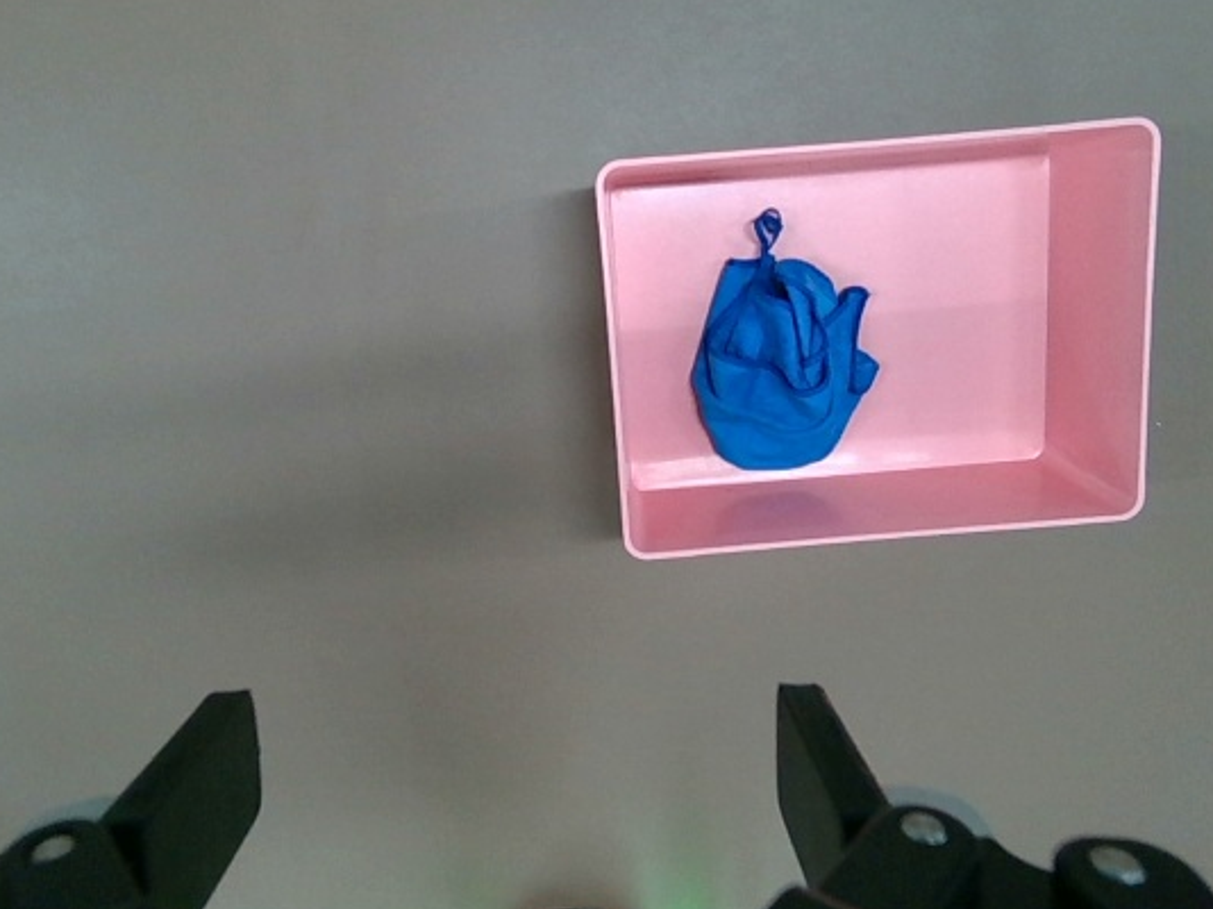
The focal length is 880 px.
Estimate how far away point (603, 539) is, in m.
0.642
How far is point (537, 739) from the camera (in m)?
0.676
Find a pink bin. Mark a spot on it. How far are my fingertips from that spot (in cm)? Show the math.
Where the fingertips would meet: pixel (518, 703), depth ≈ 16.4 cm
Pink bin: pixel (1002, 244), depth ≈ 59.7 cm
Ahead = object depth − fingertip depth = 59.7 − 16.4 = 43.3 cm
Right of the fingertips ≈ 30.2 cm
Down from the fingertips ≈ -15.4 cm
Total distance = √(ahead² + right² + down²) = √(43.3² + 30.2² + (-15.4)²) = 55.0 cm
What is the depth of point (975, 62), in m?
0.570
